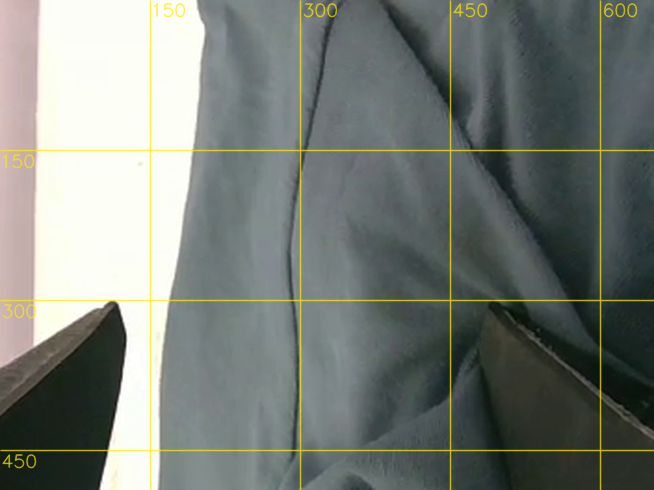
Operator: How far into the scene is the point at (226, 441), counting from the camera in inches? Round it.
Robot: roughly 10 inches
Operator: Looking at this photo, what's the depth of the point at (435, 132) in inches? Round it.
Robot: roughly 6 inches
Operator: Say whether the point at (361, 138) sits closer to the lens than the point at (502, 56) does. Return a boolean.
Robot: false
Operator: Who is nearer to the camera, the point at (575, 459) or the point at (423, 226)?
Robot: the point at (575, 459)
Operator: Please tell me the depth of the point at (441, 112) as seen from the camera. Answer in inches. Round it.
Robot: roughly 6 inches
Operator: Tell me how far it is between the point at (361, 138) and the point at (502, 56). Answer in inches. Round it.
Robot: roughly 2 inches
